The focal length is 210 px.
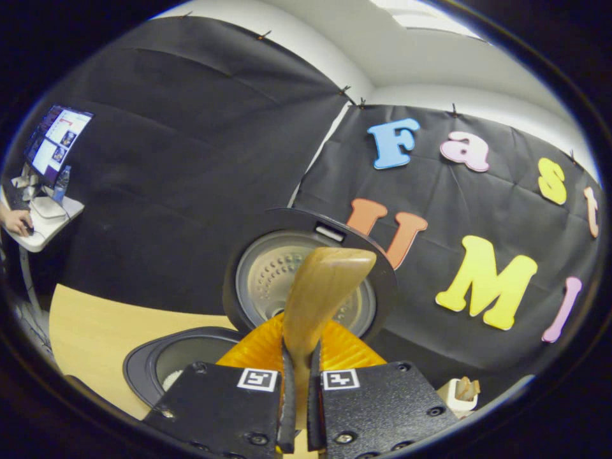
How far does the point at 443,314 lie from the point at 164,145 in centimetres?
126.2

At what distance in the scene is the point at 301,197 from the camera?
89.9 centimetres

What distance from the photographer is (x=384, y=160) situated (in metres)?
0.801

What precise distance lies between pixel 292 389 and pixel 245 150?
39.27 inches

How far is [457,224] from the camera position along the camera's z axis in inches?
23.84

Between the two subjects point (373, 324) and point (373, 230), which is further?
point (373, 230)

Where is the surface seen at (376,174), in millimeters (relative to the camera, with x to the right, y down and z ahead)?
(294, -257, 793)

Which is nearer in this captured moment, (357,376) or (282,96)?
(357,376)

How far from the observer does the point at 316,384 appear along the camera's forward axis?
63mm

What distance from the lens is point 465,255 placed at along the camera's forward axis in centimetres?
55.7

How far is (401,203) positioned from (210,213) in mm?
798

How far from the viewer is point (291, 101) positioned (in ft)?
3.082

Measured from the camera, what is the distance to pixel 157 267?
2.314 feet

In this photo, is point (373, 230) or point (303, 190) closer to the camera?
point (373, 230)

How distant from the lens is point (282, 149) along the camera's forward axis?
0.975 meters

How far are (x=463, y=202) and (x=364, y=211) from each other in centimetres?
41.7

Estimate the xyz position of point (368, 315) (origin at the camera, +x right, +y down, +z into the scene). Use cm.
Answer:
(5.4, 8.2, 15.3)

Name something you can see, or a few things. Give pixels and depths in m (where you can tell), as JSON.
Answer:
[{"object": "chopstick holder", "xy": [463, 391]}, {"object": "raised lid", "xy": [275, 280]}, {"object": "open pot", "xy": [186, 357]}, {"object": "monitor", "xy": [55, 138]}, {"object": "wooden spoon", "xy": [324, 287], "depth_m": 0.089}]
